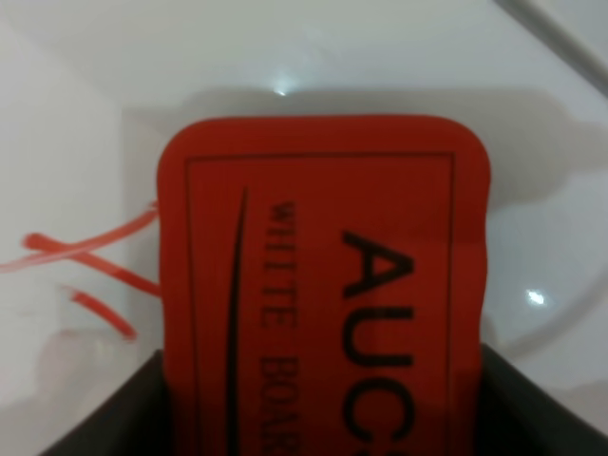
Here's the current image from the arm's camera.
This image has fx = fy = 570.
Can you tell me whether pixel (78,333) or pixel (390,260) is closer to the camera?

Pixel (390,260)

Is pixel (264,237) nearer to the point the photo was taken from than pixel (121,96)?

Yes

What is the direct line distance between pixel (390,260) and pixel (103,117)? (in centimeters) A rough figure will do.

Roughly 8 cm

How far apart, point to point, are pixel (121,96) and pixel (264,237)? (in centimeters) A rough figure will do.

Roughly 6 cm

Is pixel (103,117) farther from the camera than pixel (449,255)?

Yes

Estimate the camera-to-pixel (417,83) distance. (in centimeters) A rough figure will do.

Roughly 13 cm

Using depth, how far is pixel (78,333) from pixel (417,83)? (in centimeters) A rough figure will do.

Roughly 10 cm

